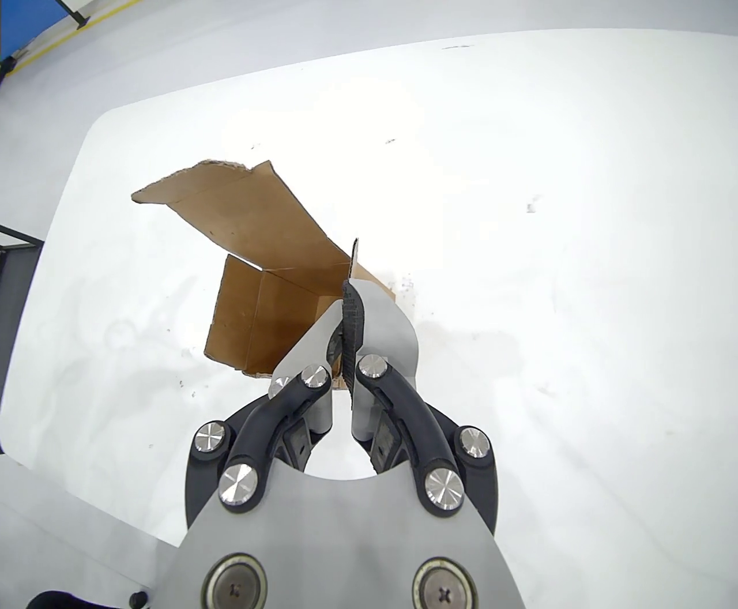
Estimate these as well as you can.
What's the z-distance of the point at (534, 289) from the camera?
It's about 233 mm away.
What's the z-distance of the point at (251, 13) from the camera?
It's about 1446 mm away.
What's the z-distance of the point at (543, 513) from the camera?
It's about 196 mm away.
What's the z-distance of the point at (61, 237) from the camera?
It's about 395 mm away.
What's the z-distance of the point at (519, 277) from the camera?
It's about 238 mm away.
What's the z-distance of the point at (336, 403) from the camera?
It's about 251 mm away.
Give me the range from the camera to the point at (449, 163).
It's about 278 mm away.
